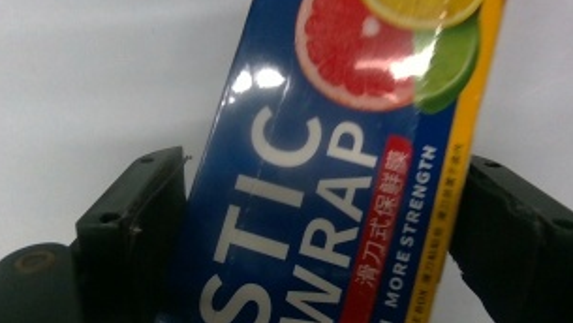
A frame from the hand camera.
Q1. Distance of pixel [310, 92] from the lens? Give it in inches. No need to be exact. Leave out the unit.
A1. 3

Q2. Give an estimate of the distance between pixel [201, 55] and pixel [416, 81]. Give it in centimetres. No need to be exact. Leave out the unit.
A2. 9

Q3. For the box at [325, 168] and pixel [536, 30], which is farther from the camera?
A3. pixel [536, 30]

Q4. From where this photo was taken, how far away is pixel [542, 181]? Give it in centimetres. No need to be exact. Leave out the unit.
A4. 14

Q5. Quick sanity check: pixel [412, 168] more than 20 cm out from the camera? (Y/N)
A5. N

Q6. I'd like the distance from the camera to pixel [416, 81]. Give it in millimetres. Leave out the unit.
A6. 74

